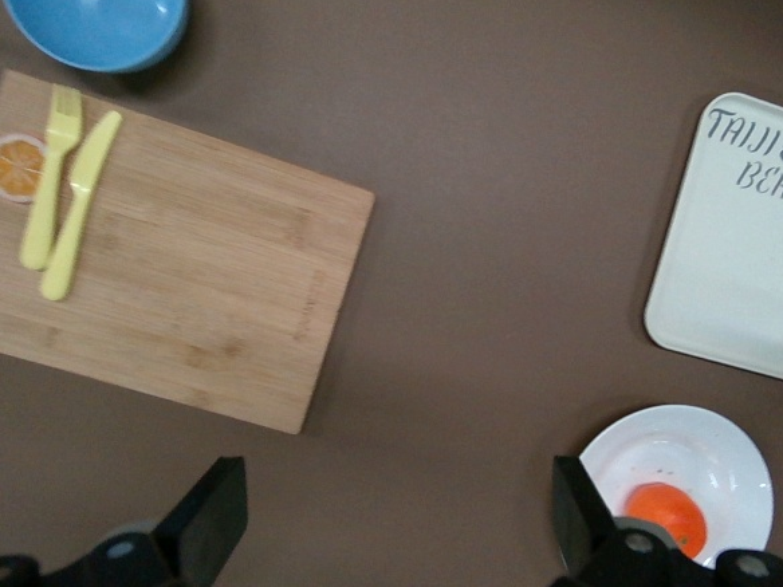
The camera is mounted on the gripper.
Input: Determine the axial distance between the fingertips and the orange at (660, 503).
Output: ~0.319m
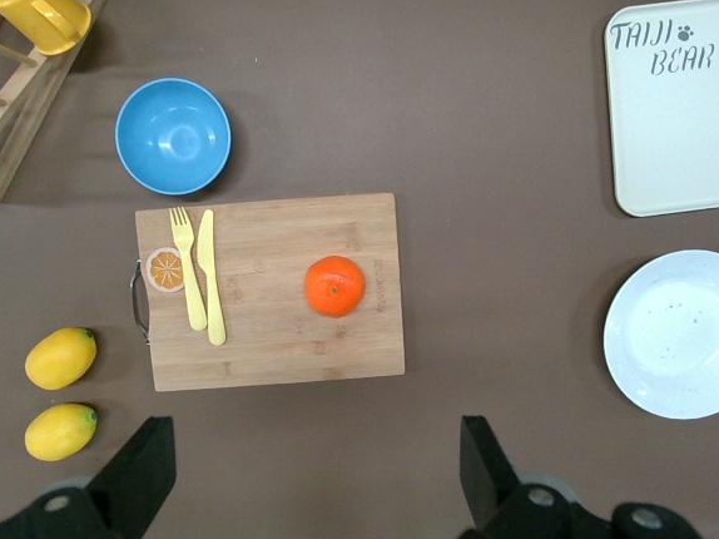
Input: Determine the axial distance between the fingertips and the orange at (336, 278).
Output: ~0.403m
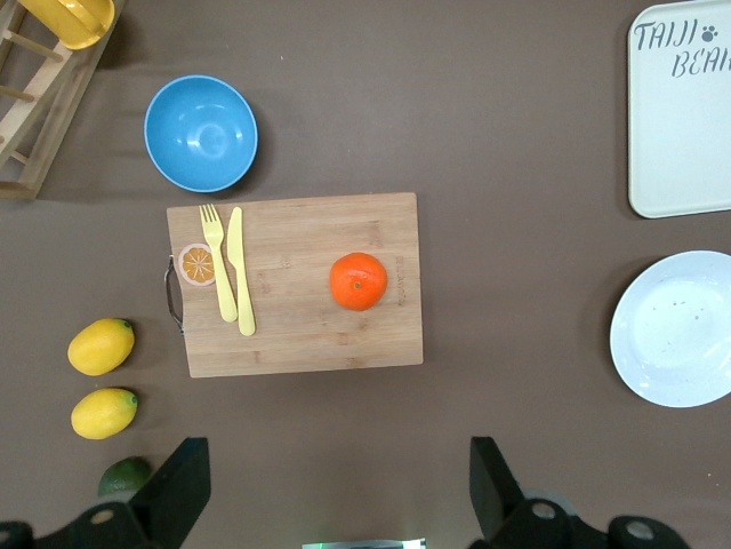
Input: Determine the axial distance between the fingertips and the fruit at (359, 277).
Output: ~0.382m
